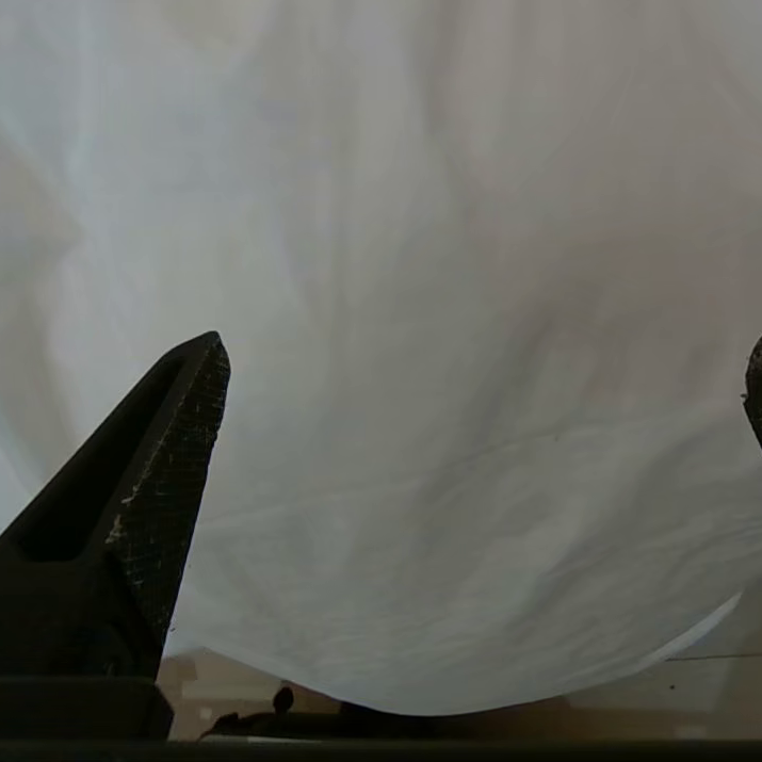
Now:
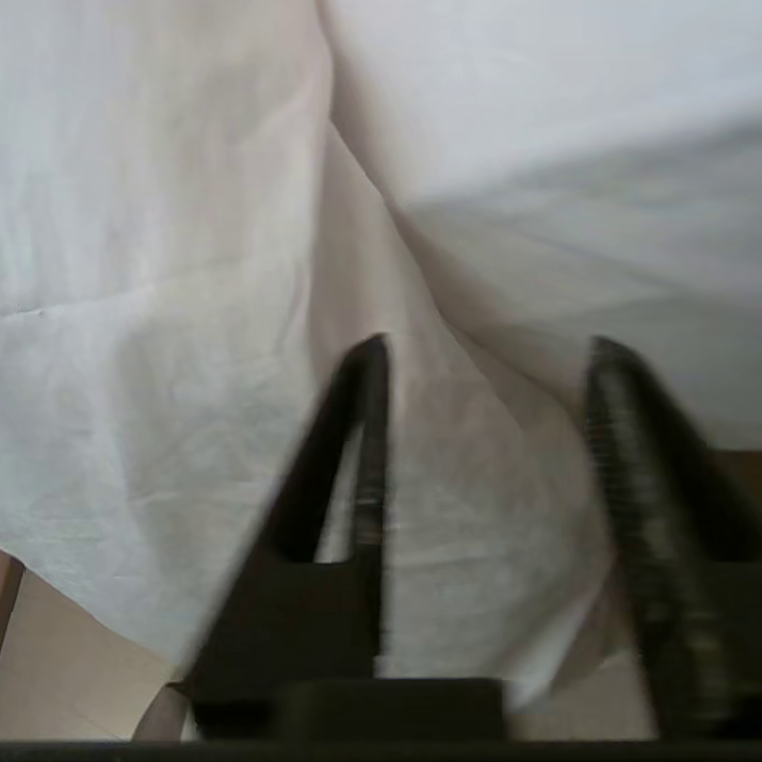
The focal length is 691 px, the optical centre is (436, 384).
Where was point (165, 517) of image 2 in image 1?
[558, 582]
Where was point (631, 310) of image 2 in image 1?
out of view
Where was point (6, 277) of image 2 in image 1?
[534, 413]
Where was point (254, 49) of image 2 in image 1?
out of view
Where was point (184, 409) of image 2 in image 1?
[672, 490]
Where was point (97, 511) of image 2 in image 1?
[466, 595]
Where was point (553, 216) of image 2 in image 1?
out of view
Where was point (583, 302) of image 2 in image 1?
out of view
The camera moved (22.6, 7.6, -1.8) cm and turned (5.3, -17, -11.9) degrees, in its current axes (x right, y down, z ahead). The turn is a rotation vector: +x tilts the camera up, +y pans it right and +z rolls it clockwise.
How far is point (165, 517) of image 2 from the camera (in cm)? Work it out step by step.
In image 1: (558, 582)
Lens distortion: small
With the camera's turn undone = (558, 582) rotated by (-5.3, 17, 11.9) degrees = (736, 724)
Shift in x = 736 - 165 = 571 px
Pixels from centre = 736 - 436 = 300 px
Depth = (focal length × move right - pixels from centre × move ahead) / shift = (691 × 22.6 - 300 × (-1.8)) / 571 = (15616.6 - (-540)) / 571 = 16156.6 / 571 = 28.3 cm
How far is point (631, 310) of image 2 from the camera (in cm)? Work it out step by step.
In image 1: out of view, so can't triangulate
Estimated depth ≈ 21.5 cm
